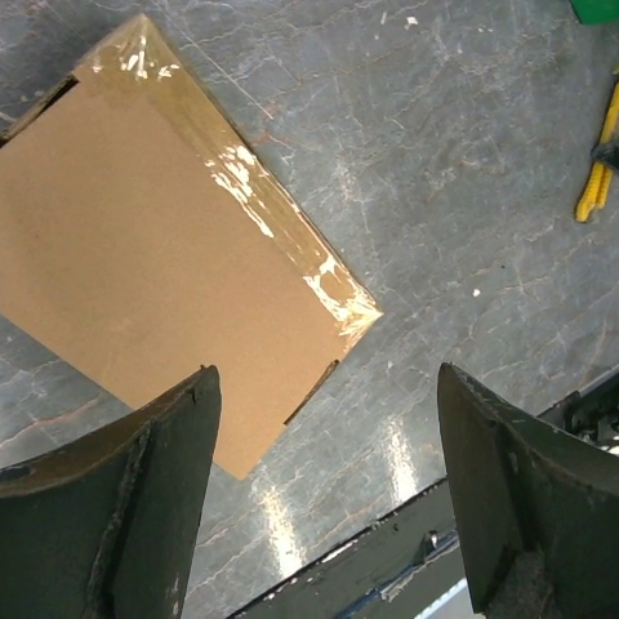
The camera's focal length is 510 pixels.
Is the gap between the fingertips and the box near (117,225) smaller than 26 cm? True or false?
true
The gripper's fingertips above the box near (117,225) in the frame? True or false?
false
